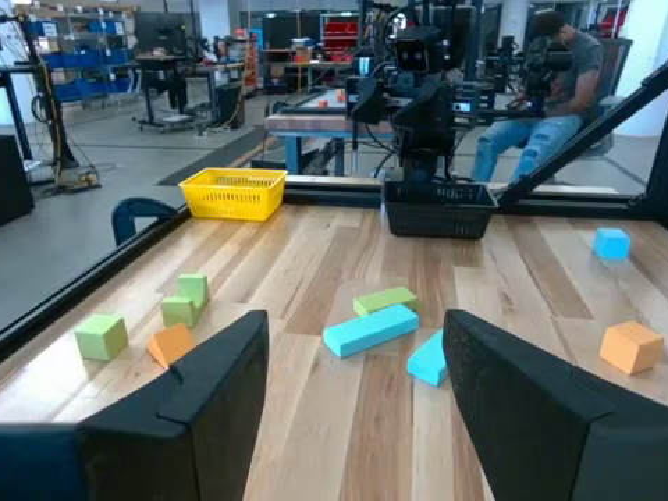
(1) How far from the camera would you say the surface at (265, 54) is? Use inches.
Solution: 170.5 in.
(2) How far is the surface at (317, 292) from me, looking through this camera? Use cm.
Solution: 50.1 cm.
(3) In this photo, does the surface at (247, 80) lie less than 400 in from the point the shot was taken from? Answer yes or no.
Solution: Yes.
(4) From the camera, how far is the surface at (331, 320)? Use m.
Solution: 0.451 m.
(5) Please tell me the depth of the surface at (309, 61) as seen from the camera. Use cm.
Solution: 410.8 cm.
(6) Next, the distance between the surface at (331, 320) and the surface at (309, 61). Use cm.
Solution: 407.7 cm.
